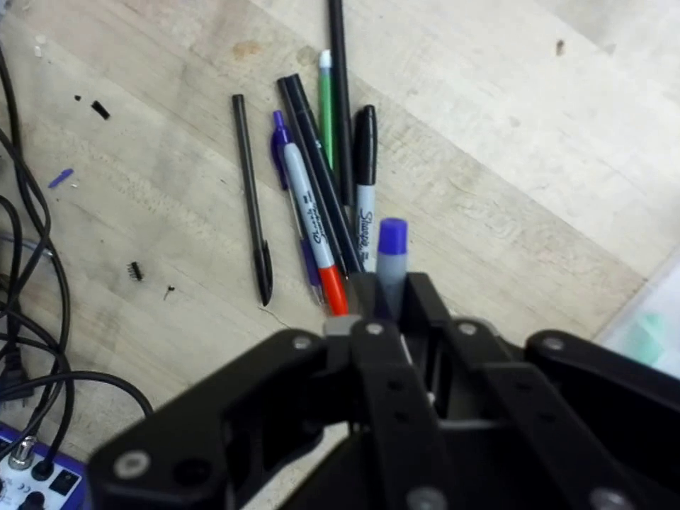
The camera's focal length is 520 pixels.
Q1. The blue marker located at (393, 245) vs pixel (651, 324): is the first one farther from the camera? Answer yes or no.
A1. no

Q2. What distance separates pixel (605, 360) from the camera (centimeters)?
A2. 11.9 centimeters

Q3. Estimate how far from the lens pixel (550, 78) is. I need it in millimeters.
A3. 332 millimeters

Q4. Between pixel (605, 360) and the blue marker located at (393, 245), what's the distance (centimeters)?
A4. 6.7 centimeters

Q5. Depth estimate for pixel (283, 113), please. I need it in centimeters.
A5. 34.2 centimeters

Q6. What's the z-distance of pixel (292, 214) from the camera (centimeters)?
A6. 36.4 centimeters

